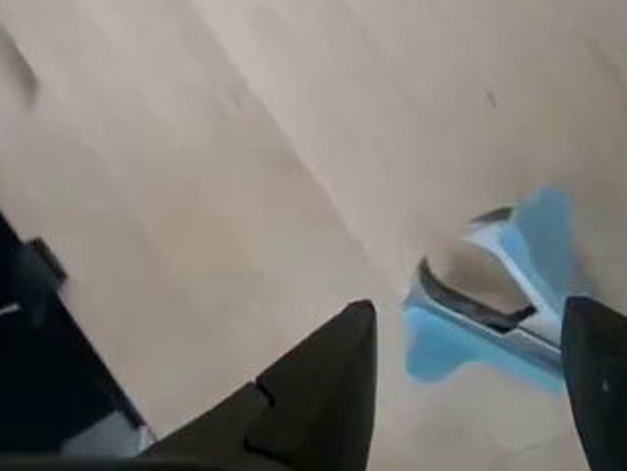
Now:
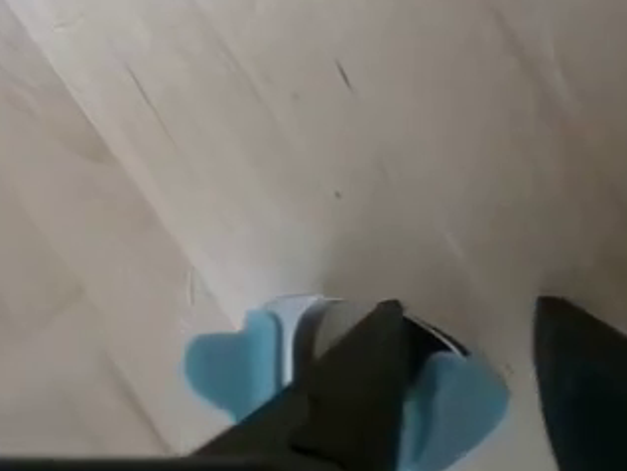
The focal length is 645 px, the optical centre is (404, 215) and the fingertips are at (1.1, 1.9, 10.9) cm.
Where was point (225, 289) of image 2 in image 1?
[385, 263]
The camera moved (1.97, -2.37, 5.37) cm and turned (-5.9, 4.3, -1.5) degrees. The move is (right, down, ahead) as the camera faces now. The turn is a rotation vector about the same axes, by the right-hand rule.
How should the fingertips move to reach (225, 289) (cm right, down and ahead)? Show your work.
Match in image 1: (385, 263)
Lens distortion: small
Corrected for the turn = (385, 263) rotated by (5.9, -4.3, 1.5) degrees = (336, 195)
Parallax in x = 336 - 225 = 111 px
Pixels from centre = 336 - 404 = -68 px
Depth = (focal length * move right - pixels from centre * move ahead) / parallax = (645 * 1.97 - (-68) * 5.37) / 111 = (1270.65 - (-365.16)) / 111 = 1635.81 / 111 = 14.7 cm
Right of the camera = (x - centre x) * depth / focal length = (225 - 404) * 14.7 / 645 = -4.1 cm
Down from the camera = (y - centre y) * depth / focal length = (289 - 215) * 14.7 / 645 = 1.7 cm
Offset = (right, down, depth) - fingertips = (-4.1, 1.7, 14.7) - (1.1, 1.9, 10.9) = (-5.2, -0.2, 3.8) cm
Is that point where the fingertips would close? no
